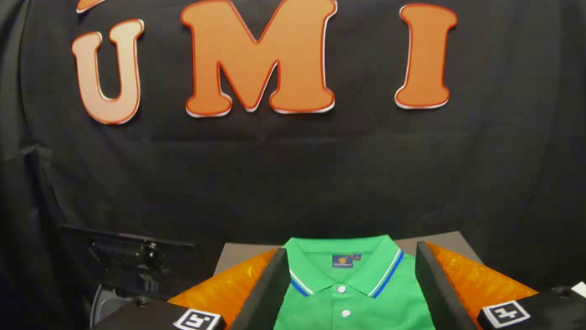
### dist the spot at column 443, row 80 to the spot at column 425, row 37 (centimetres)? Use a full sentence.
Going straight from the spot at column 443, row 80 to the spot at column 425, row 37 covers 14.2 centimetres.

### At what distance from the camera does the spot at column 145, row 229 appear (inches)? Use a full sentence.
From the viewpoint of this photo, the spot at column 145, row 229 is 34.7 inches away.

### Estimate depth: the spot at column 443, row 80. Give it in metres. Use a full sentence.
The spot at column 443, row 80 lies at roughly 0.599 metres from the camera.

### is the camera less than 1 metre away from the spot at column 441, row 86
yes

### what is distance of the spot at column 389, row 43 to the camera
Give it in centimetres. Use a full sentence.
From where the picture was taken, the spot at column 389, row 43 is about 56.3 centimetres away.

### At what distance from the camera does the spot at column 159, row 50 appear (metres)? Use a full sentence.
Looking through the camera, the spot at column 159, row 50 is about 0.580 metres away.

